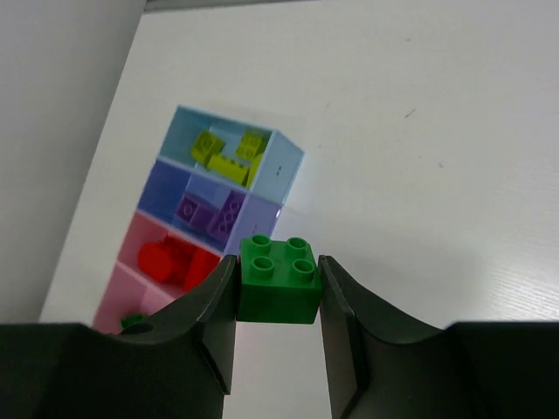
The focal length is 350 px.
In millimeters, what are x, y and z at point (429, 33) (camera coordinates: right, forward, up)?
(163, 387, 205)

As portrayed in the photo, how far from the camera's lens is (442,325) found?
1.075 feet

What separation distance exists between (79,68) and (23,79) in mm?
101

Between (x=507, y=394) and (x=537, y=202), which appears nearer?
(x=507, y=394)

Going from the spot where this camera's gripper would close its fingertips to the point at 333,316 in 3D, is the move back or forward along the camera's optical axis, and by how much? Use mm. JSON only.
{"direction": "back", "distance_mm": 45}

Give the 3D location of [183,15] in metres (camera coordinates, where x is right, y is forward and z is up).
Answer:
(-0.178, 0.593, 0.346)

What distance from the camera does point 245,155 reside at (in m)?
0.442

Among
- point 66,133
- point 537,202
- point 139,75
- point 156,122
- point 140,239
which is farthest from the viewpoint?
point 66,133

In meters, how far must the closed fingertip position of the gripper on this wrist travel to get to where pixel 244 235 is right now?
0.242

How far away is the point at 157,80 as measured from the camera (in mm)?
594

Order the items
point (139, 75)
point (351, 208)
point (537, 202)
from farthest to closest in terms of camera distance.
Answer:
point (139, 75)
point (351, 208)
point (537, 202)

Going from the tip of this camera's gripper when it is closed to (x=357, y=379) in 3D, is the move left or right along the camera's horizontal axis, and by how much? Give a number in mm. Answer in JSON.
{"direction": "right", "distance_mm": 18}

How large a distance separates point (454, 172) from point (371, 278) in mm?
138

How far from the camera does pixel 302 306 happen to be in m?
0.127

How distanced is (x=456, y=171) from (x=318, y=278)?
27.9 centimetres

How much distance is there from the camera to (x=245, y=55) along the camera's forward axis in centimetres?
51.0

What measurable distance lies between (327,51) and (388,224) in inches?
9.51

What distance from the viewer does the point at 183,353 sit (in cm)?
6.0

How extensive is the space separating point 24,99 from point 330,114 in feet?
1.817

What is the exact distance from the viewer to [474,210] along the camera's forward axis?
1.094 feet

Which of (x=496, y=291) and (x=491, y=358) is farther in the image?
(x=496, y=291)

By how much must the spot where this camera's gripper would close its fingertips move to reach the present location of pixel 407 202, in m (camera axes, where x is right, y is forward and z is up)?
(0.132, 0.216, 0.034)

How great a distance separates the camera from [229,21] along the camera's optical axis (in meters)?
0.539

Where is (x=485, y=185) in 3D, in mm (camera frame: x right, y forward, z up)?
(195, 334, 28)

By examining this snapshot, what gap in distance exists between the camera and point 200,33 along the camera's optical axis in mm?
565

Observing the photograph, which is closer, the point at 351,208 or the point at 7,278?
the point at 351,208

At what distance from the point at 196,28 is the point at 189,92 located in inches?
4.62
